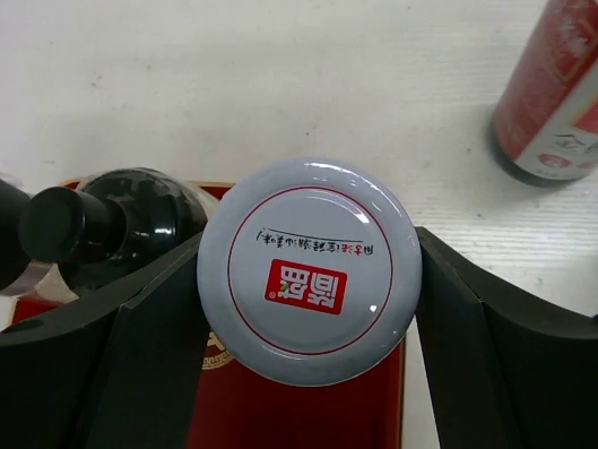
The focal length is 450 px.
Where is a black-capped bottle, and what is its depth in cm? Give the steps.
Pixel: (106, 227)
Edge pixels: (33, 257), (186, 184)
Size in the image = √((186 - 33)² + (257 - 184)²) = 170 px
Actual size ≈ 6.2 cm
Distance = focal length × actual size / size in the image = 450 × 6.2 / 170 = 16.4 cm
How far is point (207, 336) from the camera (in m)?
0.13
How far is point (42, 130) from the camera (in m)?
0.33
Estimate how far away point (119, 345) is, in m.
0.08
